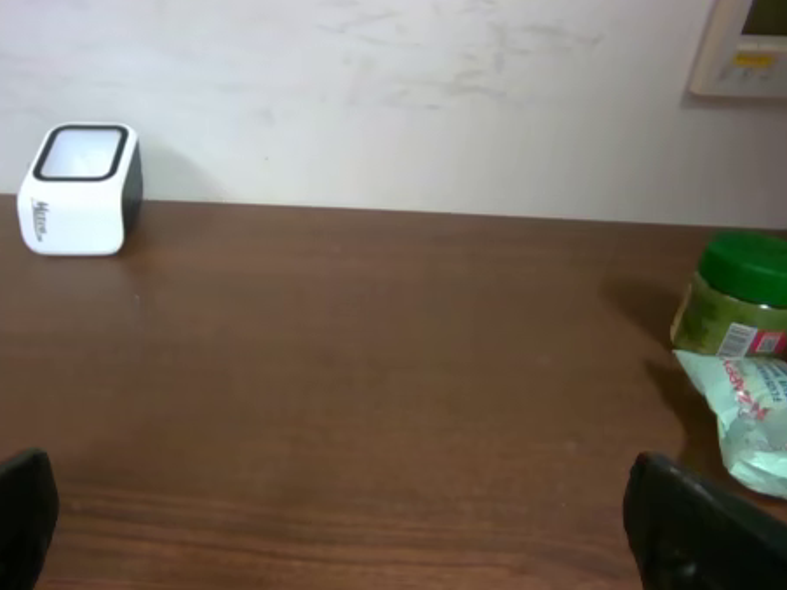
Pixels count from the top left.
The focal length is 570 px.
Question: what's the side-to-side gap from the fingers to the round green-lidded jar seen at (760, 277)
In centimeters, please.
Answer: right by 26.4 centimetres

